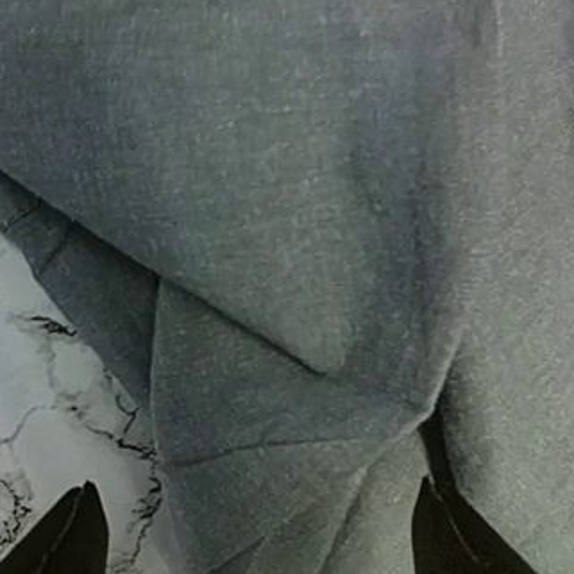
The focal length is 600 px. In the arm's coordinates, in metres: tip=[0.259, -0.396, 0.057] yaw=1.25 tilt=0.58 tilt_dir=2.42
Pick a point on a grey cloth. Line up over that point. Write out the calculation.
Grey cloth: pixel (344, 84)
Going straight down, the gripper lands at: (231, 473)
Offset right in the image ≈ 0.022 m
Offset up in the image ≈ 0.080 m
Image right, in the arm's axes = (cos(yaw), sin(yaw)) = (cos(1.25), sin(1.25)) = (0.315, 0.949)
Image up, in the arm's axes = (-sin(yaw), cos(yaw)) = (-0.949, 0.315)
Move = offset right · image right + offset up · image up = 0.022 · (0.315, 0.949) + 0.080 · (-0.949, 0.315) = (-0.069, 0.046) m
New position = tip + move = (0.259, -0.396) + (-0.069, 0.046) = (0.190, -0.350) m
Distance to move = √((-0.069)² + 0.046²) = 0.083 m
Already lined up (within 0.02 m)? 0.083 ≥ 0.02, so no
